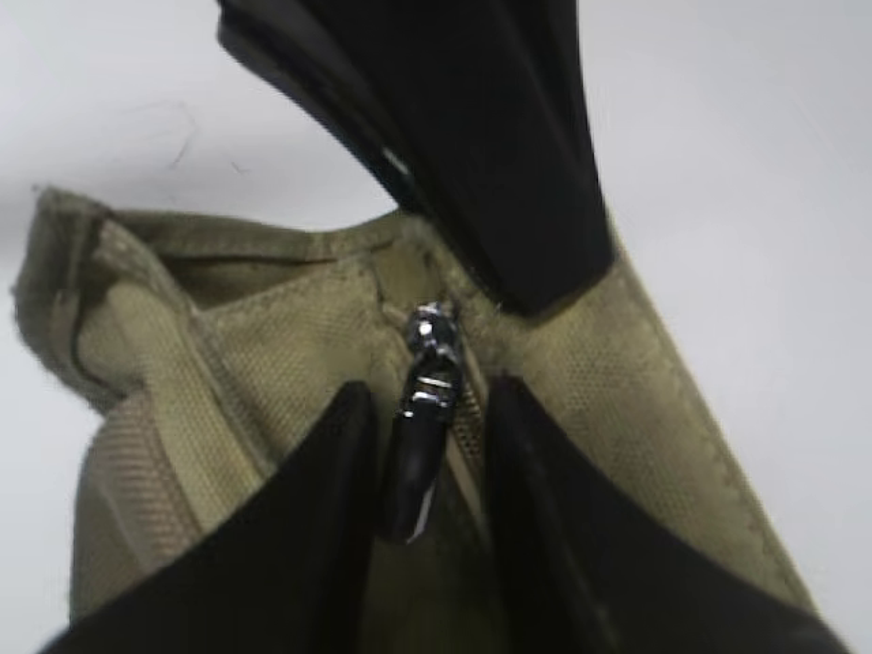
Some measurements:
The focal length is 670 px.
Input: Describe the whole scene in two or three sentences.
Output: A khaki-green cloth item, apparently a bag, lies on a plain white surface. Two black gripper fingers reach in from the bottom on either side of a zipper pull with a shiny metal part and a black tab. Another black tool or gripper part comes in from the top and presses on or holds the cloth.
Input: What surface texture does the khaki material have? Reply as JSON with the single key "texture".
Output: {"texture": "woven"}
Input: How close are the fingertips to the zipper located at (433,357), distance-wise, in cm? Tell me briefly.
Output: Around 1.8 cm, I'd say.
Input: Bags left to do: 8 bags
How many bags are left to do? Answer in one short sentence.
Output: There are 8 bags left to do.
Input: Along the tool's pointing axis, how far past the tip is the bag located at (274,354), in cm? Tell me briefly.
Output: 1.8 cm more.
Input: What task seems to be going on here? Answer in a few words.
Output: Opening or closing a zipper
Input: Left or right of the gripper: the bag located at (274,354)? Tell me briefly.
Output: Left, I think.
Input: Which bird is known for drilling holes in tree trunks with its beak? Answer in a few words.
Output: The woodpecker
